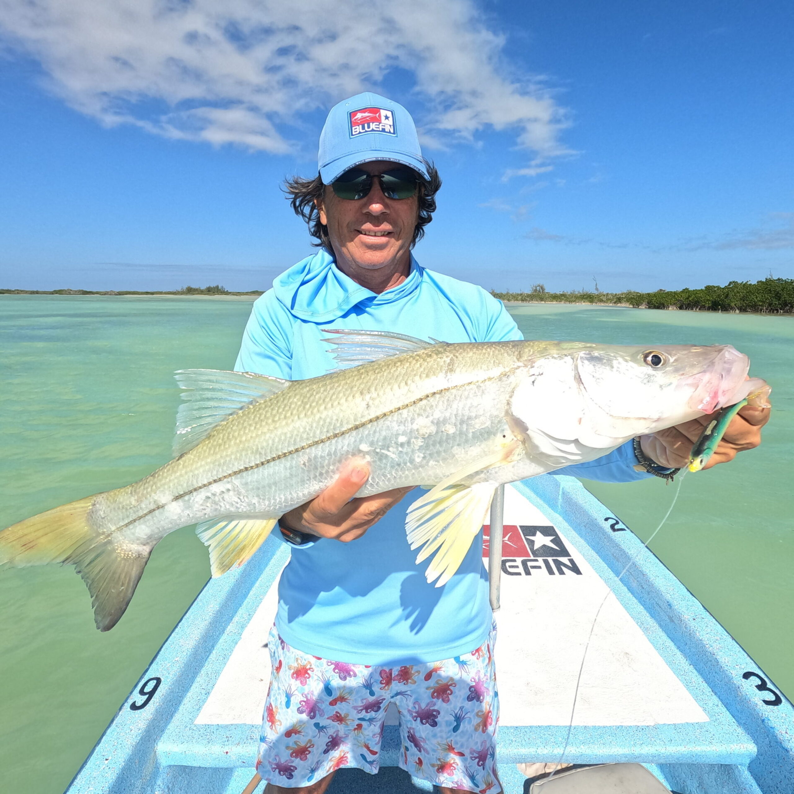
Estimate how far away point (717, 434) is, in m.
0.685
